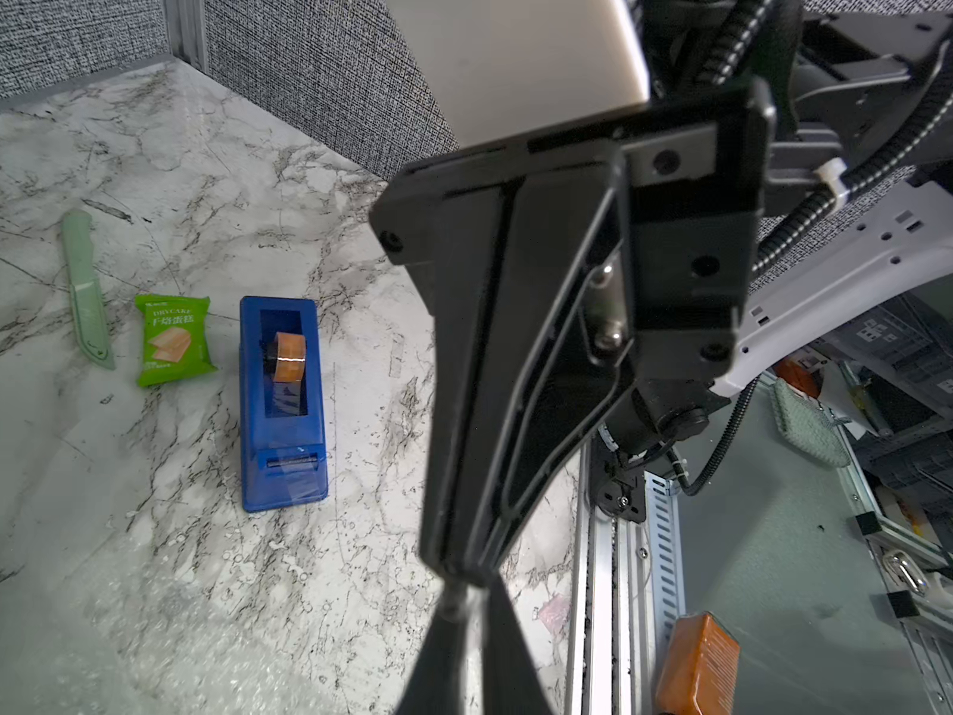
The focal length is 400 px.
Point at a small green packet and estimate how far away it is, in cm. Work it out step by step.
Location: (177, 358)
Opposite edges: (174, 296), (177, 379)
Size in pixels = sqrt((177 - 174)^2 + (379 - 296)^2) = 83 px
Actual size ≈ 7.2 cm
Depth = focal length * actual size / size in pixels = 400 * 7.2 / 83 = 34.7 cm
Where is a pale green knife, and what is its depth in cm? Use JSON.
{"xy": [90, 319], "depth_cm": 31.8}
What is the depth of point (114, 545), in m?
0.253
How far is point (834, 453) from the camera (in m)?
0.681
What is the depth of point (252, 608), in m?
0.270
